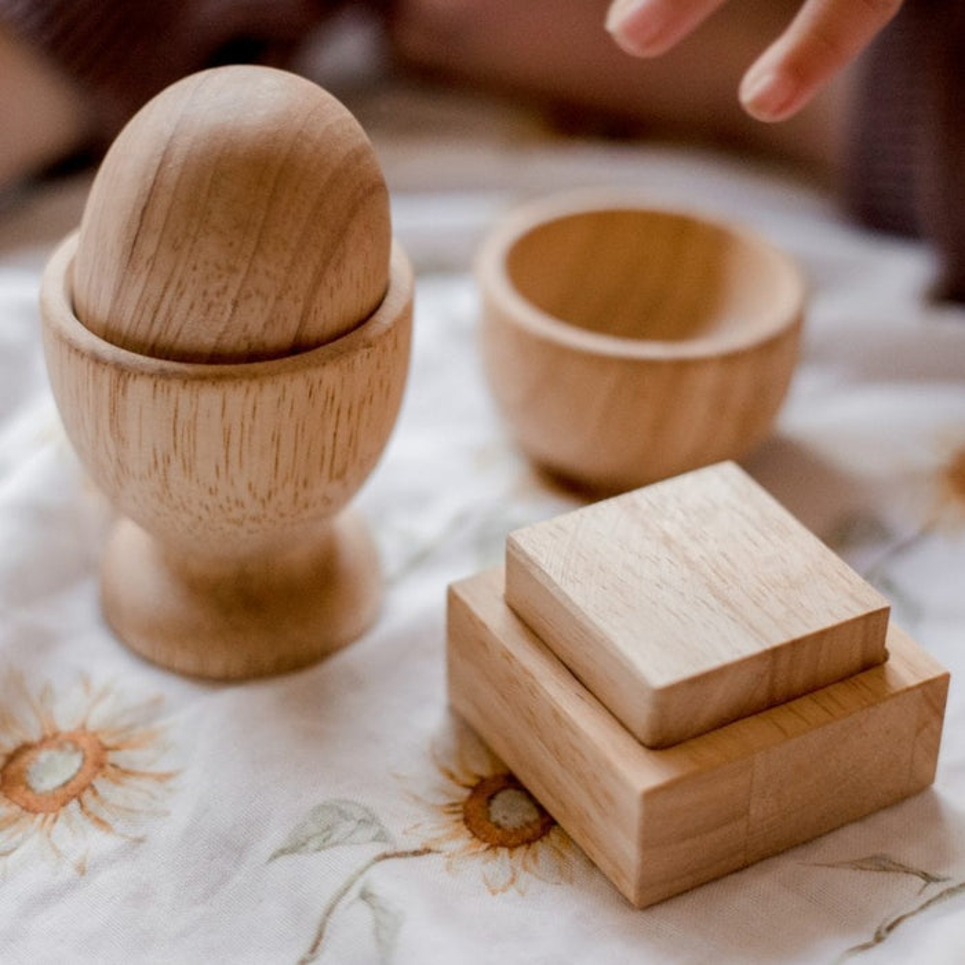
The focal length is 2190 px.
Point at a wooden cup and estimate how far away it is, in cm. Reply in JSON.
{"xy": [232, 484], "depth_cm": 31.7}
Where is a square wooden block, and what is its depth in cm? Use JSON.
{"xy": [692, 776], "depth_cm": 29.9}
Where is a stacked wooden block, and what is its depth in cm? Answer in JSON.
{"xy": [692, 683], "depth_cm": 29.8}
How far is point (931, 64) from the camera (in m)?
0.421
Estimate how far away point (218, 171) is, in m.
0.302
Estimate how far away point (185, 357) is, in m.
0.310
